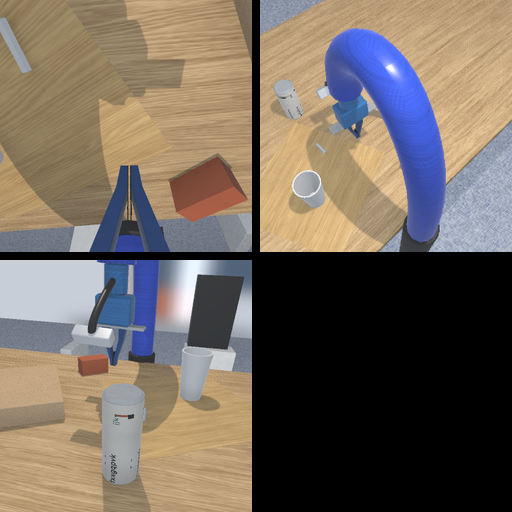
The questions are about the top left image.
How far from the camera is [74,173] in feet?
0.815

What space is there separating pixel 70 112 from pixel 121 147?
7.2cm

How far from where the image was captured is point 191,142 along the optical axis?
0.214 meters

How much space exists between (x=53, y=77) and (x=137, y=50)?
0.079 metres

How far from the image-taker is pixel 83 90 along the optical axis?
0.171 meters

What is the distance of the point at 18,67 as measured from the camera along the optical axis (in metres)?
0.157

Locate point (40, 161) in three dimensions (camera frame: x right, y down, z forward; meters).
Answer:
(-0.107, 0.044, 0.232)

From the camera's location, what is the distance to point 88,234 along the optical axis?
1.890 metres

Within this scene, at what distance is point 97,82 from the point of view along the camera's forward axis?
0.165 m

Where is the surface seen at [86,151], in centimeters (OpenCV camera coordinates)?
(-4.8, 3.1, 22.2)

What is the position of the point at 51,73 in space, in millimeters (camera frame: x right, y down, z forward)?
(-66, -47, 160)

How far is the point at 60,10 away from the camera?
0.130 meters

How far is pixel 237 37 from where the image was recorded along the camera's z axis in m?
0.141

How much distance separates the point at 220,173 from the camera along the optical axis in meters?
0.215
